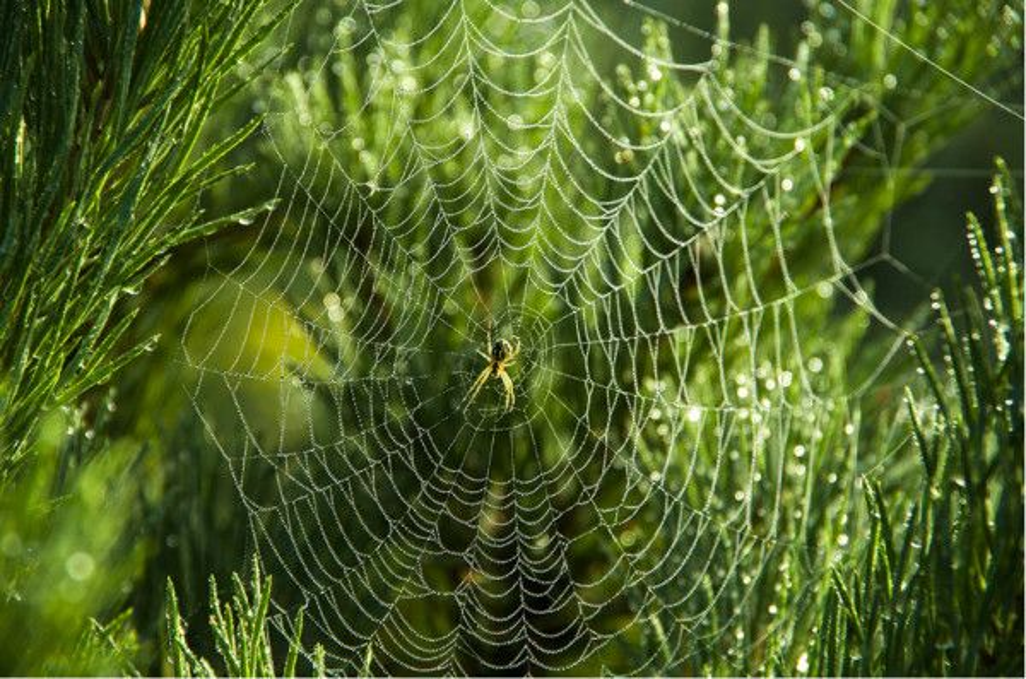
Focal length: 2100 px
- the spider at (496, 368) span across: 11 mm
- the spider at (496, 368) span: 21 mm
